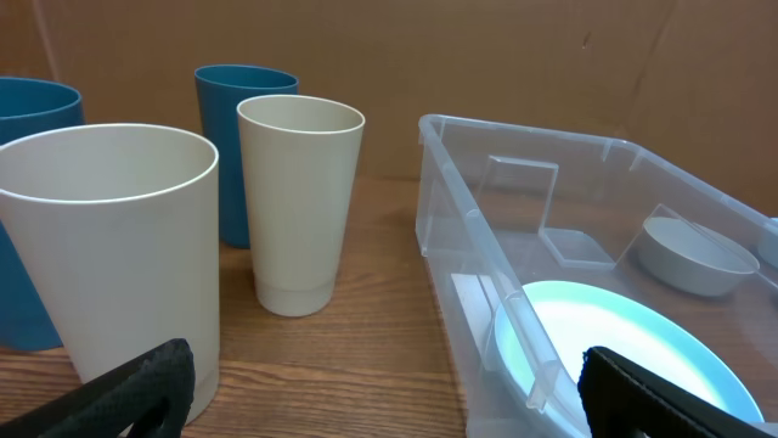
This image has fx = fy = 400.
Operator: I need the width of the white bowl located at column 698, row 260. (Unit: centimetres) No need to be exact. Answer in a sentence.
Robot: I'd say 7 cm.
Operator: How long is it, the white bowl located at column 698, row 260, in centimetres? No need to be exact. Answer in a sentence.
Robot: I'd guess 11 cm.
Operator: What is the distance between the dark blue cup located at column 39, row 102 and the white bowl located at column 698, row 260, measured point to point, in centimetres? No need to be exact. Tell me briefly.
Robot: Close to 56 cm.
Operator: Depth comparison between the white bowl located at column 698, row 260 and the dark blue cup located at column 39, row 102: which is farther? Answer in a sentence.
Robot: The white bowl, it's more distant.
